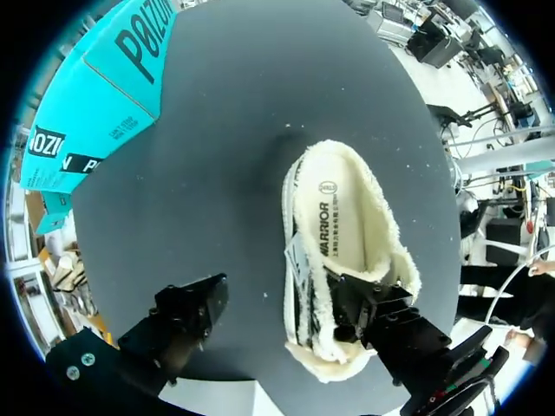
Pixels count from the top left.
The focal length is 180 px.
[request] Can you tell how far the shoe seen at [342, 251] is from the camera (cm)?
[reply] 16.4 cm or so.
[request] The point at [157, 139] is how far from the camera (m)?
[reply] Approximately 0.182 m.
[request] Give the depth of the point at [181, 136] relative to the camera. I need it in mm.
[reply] It's about 184 mm away.
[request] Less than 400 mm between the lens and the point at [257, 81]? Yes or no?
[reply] yes
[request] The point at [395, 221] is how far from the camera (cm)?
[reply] I'd say 19.5 cm.
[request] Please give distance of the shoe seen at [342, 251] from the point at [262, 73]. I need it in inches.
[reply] Somewhere around 9.2 in.
